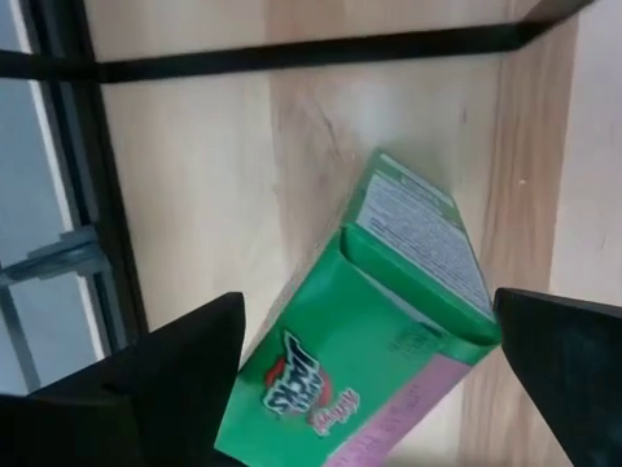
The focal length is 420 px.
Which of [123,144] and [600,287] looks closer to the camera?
[600,287]

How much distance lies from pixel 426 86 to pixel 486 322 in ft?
0.420

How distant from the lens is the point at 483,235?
19.4 centimetres

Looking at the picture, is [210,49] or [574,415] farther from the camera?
[210,49]

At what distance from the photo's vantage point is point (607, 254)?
7.09 inches

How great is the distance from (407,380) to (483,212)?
12.3 cm

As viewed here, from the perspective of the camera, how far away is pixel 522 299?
0.297 ft

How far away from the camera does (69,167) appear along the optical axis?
240 mm

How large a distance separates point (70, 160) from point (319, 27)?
154 millimetres

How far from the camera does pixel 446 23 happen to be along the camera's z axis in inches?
6.85

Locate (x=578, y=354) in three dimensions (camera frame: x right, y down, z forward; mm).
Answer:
(49, 22, 73)

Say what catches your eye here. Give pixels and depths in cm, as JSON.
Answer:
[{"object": "green box", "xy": [363, 323], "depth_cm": 9.0}]

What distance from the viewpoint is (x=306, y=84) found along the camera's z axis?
0.200 m

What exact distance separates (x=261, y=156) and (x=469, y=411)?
17.8 centimetres

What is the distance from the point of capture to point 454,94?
0.592 ft

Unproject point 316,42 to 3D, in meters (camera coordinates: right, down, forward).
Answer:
(0.003, -0.088, 0.193)

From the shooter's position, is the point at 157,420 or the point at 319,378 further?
the point at 319,378

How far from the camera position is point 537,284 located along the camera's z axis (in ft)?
0.635
